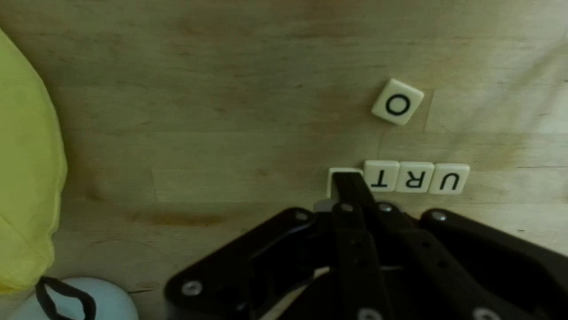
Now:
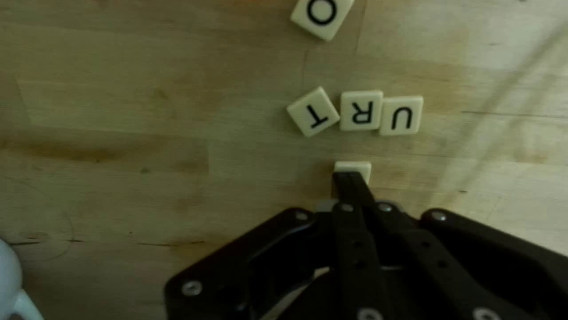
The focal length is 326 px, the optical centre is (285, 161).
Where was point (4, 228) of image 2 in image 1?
[125, 280]
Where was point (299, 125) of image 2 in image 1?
[376, 188]
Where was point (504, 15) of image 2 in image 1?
[551, 93]
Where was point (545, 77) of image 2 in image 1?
out of view
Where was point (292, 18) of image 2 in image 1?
[372, 111]
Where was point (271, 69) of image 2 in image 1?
[353, 147]
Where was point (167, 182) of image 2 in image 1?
hidden
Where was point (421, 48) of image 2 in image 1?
[479, 122]
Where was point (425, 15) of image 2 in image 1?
[483, 99]
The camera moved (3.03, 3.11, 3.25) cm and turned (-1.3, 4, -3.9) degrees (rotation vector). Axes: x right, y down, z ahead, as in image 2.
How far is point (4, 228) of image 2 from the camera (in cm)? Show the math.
In image 1: (125, 280)
Lens distortion: small
With the camera's turn undone = (125, 280) rotated by (1.3, -4, 3.9) degrees = (89, 264)
Disparity in x = 89 − 4 = 85 px
Pixels from centre = 89 − 285 = -196 px
Depth = (focal length × move right − pixels from centre × move ahead) ÷ disparity = (326 × 3.03 − (-196) × 3.25) ÷ 85 = (987.78 − (-637)) ÷ 85 = 1624.78 ÷ 85 = 19.1 cm
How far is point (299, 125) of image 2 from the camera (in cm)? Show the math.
In image 1: (376, 188)
Lens distortion: small
With the camera's turn undone = (376, 188) rotated by (1.3, -4, 3.9) degrees = (350, 185)
Disparity in y = 185 − 125 = 60 px
Pixels from centre = 185 − 161 = 24 px
Depth = (focal length × move down − pixels from centre × move ahead) ÷ disparity = (326 × 3.11 − 24 × 3.25) ÷ 60 = (1013.86 − 78) ÷ 60 = 935.86 ÷ 60 = 15.6 cm
